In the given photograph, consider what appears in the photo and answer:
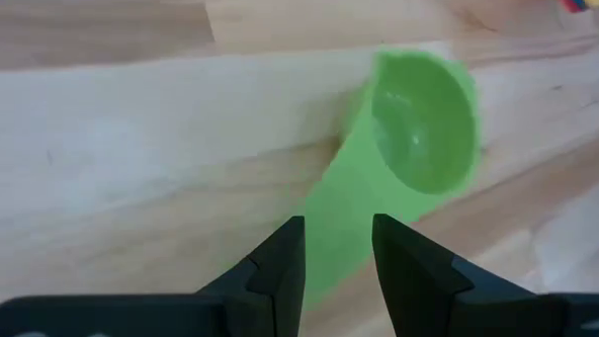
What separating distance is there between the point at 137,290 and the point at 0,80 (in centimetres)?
8.5

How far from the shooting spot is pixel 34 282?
107 mm

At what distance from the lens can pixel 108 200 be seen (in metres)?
0.120

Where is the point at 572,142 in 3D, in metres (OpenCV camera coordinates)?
(0.225, -0.022, 0.261)

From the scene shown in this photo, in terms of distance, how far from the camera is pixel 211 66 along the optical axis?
14.4 cm

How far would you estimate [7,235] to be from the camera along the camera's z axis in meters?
0.106

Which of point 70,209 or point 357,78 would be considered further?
point 357,78

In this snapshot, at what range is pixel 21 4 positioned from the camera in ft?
0.390

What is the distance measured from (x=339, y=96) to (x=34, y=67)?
12.6 cm

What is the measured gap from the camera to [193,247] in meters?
0.129

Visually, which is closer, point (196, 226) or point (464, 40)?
point (196, 226)

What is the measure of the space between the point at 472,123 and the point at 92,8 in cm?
16.2

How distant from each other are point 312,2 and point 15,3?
0.404 ft

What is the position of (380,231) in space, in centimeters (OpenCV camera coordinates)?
(2.4, 1.8, 9.5)

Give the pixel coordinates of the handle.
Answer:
(335, 215)

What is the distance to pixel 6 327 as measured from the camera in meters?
0.037

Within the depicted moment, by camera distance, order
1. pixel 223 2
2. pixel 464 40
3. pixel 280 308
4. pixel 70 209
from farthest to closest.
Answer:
pixel 464 40 > pixel 223 2 > pixel 70 209 > pixel 280 308

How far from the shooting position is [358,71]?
0.585ft
